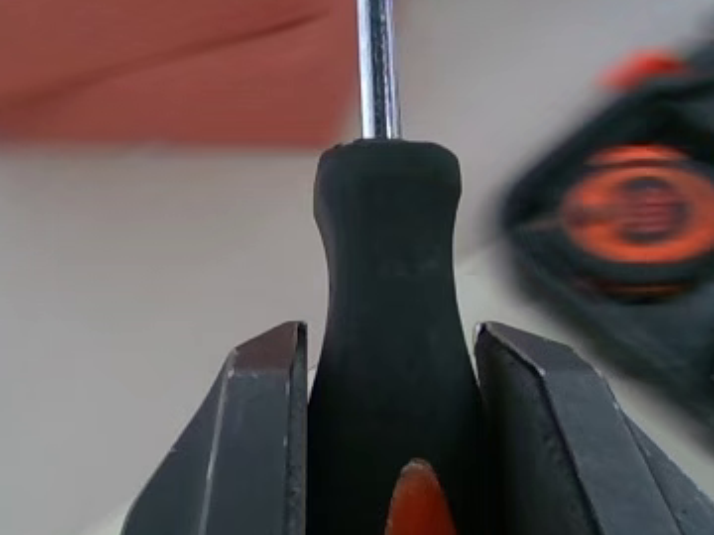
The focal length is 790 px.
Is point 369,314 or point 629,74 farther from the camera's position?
point 629,74

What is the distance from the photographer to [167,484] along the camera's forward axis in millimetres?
65

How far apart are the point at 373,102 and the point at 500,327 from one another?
0.131ft

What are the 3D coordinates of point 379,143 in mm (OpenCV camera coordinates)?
(3, -16, 105)

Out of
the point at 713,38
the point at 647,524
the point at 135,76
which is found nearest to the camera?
the point at 647,524

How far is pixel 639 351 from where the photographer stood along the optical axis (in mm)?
235

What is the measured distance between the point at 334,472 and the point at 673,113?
256mm

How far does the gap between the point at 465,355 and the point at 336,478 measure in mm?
20

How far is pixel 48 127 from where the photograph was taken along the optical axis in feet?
1.275

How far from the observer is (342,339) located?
88 mm

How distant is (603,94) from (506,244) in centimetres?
11.6

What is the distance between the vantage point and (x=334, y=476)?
0.078 meters

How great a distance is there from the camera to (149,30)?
0.347 meters

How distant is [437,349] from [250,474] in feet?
0.098

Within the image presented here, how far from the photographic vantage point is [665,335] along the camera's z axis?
0.773 feet

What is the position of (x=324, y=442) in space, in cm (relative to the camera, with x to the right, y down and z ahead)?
(-0.3, 1.8, 8.1)

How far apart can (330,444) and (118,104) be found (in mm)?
328

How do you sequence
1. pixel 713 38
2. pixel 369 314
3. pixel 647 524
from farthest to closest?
pixel 713 38 → pixel 369 314 → pixel 647 524

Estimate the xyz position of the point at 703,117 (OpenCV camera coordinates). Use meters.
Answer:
(0.123, -0.053, 0.286)

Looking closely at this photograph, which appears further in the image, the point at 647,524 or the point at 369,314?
the point at 369,314

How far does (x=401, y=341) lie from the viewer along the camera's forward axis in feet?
0.281

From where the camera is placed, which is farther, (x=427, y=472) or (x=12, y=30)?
(x=12, y=30)

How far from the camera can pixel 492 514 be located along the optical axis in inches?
3.08
